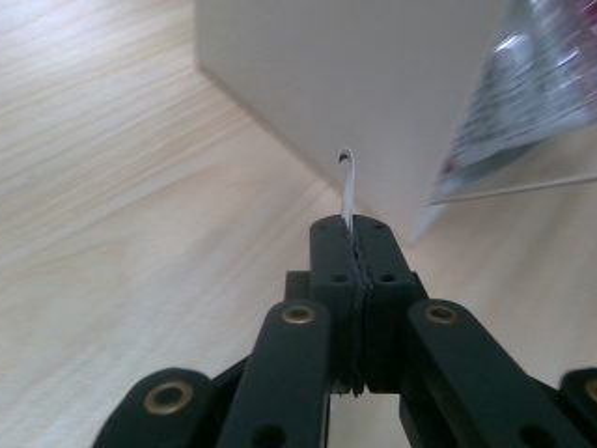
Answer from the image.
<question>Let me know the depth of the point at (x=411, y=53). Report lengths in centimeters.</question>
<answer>11.1 cm.</answer>
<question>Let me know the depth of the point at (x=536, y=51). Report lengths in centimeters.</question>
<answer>11.1 cm.</answer>
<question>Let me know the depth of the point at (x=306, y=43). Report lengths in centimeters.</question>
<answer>13.4 cm.</answer>
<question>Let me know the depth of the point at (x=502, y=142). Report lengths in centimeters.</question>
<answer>12.3 cm.</answer>
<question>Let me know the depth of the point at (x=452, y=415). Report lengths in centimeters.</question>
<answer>5.4 cm.</answer>
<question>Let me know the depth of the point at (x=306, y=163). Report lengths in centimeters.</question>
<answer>17.3 cm.</answer>
